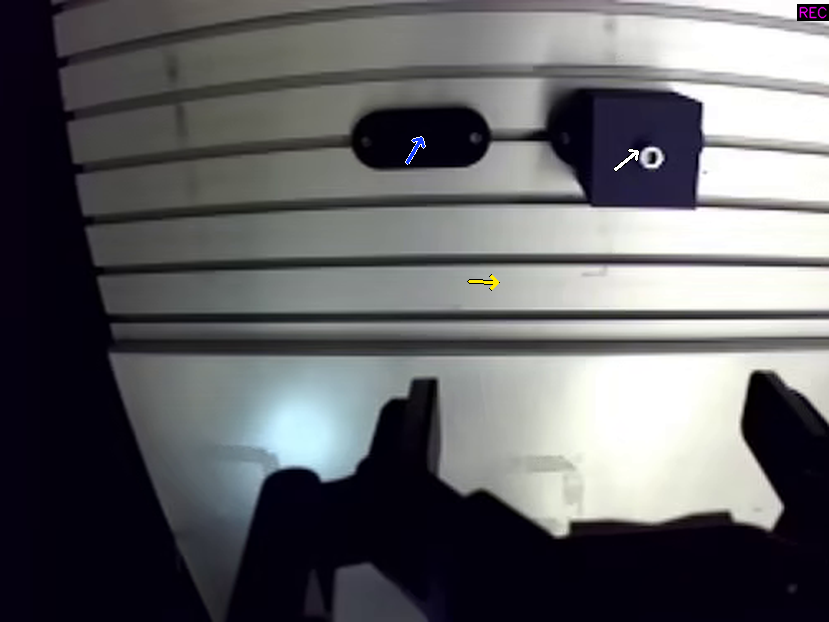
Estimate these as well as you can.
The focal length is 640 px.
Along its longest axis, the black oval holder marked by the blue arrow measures 10.6 centimetres.
